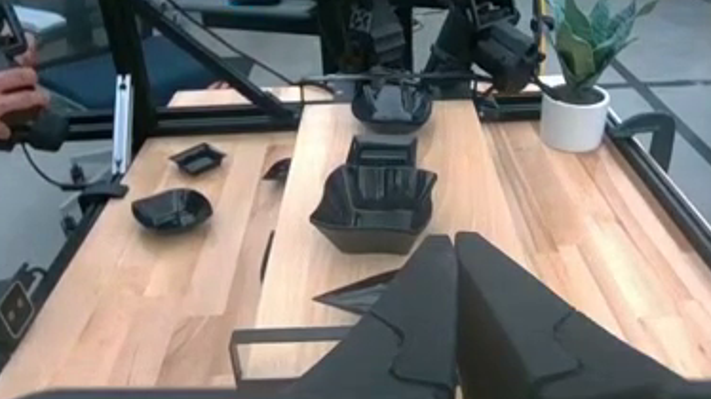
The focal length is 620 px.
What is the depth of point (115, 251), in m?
0.718
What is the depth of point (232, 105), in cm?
101.5
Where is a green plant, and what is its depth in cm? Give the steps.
Position in the image: (594, 37)
Edges: (576, 103), (597, 0)
Apparent span = sqrt((597 - 576)^2 + (103 - 0)^2) = 105 px
Physical span ≈ 14.9 cm
Distance = focal length * physical span / apparent span = 620 * 14.9 / 105 = 88.0 cm
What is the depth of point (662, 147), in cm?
93.7
